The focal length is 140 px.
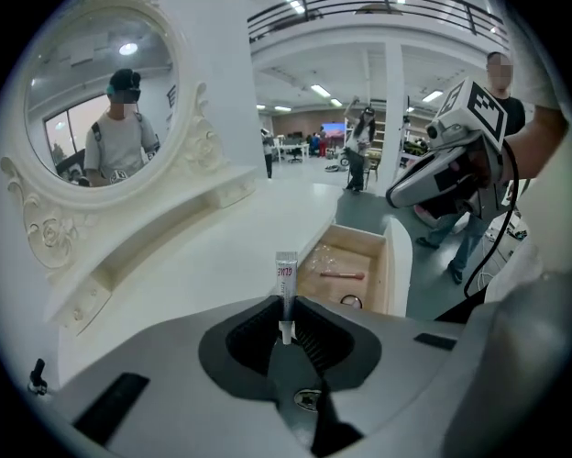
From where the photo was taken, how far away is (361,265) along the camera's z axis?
1.199 feet

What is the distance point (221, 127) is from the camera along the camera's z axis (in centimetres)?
44.7

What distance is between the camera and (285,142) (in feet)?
15.314

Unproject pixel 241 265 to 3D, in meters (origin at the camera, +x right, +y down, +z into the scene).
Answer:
(-0.080, 0.066, 0.238)

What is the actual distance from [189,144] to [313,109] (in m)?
5.645

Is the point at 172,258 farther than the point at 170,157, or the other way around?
the point at 170,157

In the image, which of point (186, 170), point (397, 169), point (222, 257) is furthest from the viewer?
point (397, 169)

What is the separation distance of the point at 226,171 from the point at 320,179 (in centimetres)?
325.9

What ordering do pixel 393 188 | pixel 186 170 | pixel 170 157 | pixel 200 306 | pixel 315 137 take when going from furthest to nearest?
pixel 315 137
pixel 186 170
pixel 170 157
pixel 200 306
pixel 393 188

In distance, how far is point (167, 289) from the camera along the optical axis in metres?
0.197

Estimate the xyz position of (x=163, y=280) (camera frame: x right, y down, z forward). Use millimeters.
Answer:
(-242, 103, 212)

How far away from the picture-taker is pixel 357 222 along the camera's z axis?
1.780 m

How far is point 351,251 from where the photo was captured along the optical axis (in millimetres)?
411

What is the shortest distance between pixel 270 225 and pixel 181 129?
39.5 centimetres

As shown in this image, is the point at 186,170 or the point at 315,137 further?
the point at 315,137

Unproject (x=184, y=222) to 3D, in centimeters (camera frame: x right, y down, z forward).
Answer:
(-31.5, -1.9, 37.4)

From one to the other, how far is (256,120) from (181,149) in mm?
462

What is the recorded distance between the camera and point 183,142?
1.060 feet

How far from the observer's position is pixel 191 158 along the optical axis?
36.5 cm

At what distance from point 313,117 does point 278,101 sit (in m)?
1.456

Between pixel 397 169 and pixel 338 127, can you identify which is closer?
pixel 397 169

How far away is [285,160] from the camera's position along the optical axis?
5.089m

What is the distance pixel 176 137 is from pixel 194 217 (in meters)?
0.252
